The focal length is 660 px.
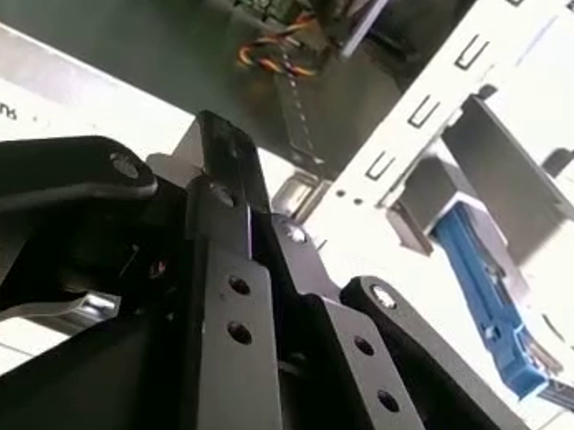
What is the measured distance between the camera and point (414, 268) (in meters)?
0.307

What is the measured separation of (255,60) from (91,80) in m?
0.102

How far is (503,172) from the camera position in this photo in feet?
1.090

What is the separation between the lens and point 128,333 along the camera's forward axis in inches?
3.29

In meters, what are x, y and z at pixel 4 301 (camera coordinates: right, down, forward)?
(-0.043, 0.013, 0.096)

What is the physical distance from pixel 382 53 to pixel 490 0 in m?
0.036

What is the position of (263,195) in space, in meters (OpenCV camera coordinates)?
(-0.005, -0.004, 0.135)

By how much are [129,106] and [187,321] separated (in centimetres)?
14.4

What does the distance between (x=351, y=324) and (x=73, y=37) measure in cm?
15.7

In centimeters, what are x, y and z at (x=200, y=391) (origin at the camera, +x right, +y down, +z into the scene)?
(-0.9, 1.8, 6.9)

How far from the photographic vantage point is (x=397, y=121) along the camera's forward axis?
0.682 ft

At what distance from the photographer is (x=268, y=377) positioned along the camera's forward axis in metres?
0.078

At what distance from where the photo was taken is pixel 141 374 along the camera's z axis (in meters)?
0.078

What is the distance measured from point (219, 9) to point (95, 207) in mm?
257

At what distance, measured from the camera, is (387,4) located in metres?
0.203

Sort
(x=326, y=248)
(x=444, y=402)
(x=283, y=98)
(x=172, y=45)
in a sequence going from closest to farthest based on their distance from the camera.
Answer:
1. (x=444, y=402)
2. (x=326, y=248)
3. (x=172, y=45)
4. (x=283, y=98)

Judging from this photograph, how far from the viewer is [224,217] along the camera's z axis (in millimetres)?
111

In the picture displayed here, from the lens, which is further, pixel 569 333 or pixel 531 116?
pixel 531 116

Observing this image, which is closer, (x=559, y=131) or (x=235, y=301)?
(x=235, y=301)

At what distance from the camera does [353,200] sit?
8.81 inches

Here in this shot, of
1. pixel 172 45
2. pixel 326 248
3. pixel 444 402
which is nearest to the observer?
pixel 444 402

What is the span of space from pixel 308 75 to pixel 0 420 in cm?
24.8

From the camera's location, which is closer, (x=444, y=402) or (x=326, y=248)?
(x=444, y=402)
